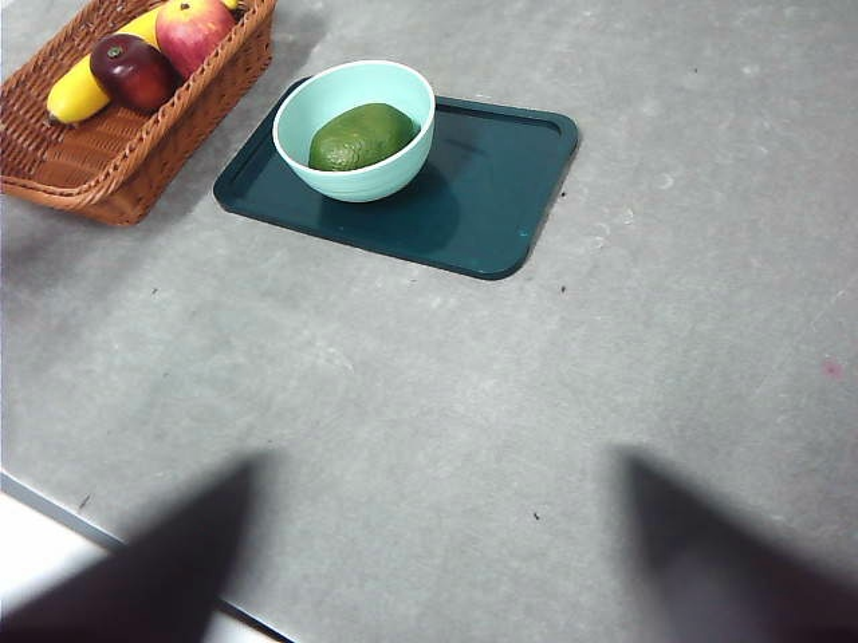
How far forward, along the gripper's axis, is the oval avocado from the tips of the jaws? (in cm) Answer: 35.1 cm
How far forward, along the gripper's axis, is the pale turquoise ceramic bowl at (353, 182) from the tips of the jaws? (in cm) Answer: 31.4 cm
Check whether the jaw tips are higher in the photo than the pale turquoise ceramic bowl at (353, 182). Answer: no
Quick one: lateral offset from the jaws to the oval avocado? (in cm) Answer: 5.8 cm left
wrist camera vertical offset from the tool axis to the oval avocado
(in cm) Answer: 3.7 cm up
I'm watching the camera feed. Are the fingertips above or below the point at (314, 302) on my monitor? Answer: below
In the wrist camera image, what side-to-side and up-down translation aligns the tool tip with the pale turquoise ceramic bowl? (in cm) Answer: 5.9 cm left and 1.0 cm up
